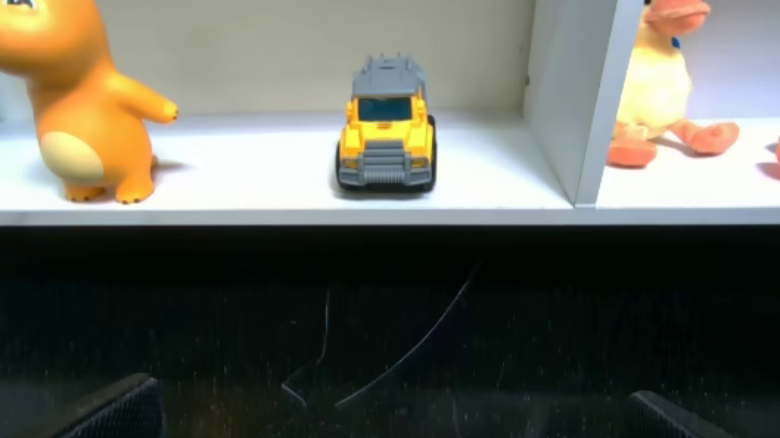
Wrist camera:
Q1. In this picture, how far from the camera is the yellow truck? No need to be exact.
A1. 28cm

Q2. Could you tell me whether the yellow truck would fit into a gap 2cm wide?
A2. No

